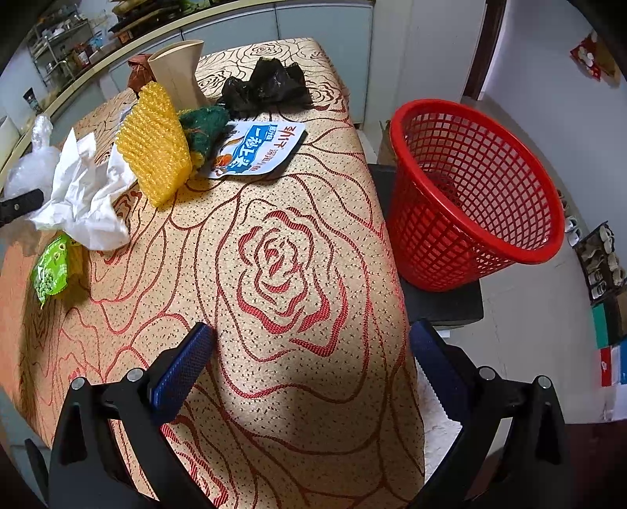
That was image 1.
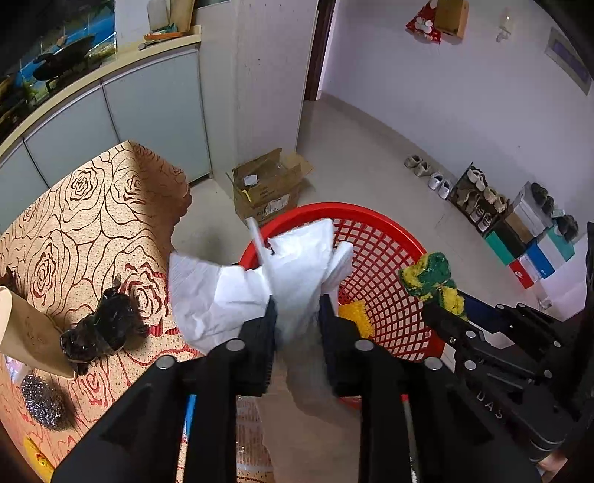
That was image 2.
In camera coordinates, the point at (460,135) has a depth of 1.162 metres.
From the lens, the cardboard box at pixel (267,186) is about 0.833 metres away.
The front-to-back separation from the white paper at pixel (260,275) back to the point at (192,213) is 0.897 metres.
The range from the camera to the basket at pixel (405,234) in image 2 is 0.229 metres.
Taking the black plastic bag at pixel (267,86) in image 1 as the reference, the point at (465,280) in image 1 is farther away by 0.066 metres.
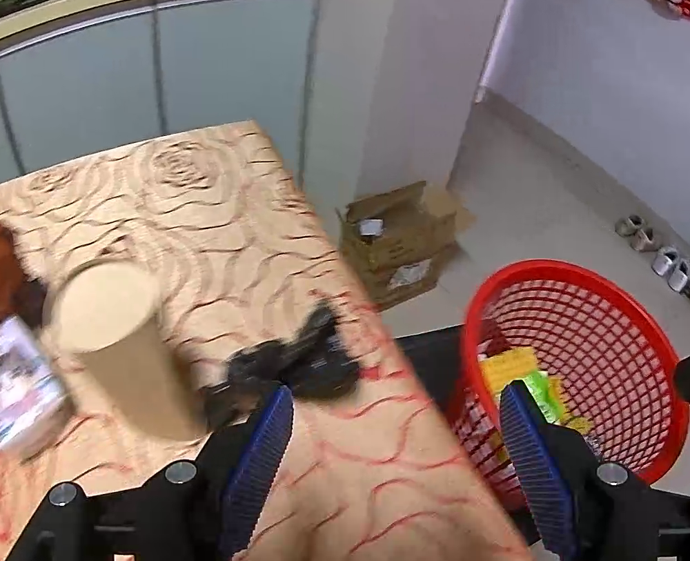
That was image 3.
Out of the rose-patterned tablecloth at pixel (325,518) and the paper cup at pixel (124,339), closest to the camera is the paper cup.
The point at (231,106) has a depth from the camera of 0.952 metres.
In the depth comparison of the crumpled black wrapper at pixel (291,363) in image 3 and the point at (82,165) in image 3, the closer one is the crumpled black wrapper at pixel (291,363) in image 3.
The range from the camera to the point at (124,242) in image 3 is 0.293 metres.
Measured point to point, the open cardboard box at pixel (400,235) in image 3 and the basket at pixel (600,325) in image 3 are 0.672 metres apart.
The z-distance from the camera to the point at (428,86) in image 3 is 0.865 metres.
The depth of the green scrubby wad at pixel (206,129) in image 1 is 0.151 metres.
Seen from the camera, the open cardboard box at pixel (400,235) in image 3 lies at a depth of 0.992 metres.
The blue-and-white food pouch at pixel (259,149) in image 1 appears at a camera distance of 0.159 metres.
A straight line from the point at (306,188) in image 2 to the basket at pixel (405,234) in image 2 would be 1.002 metres long.
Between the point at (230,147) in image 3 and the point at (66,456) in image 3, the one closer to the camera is the point at (66,456) in image 3.
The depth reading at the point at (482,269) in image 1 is 0.184 metres.
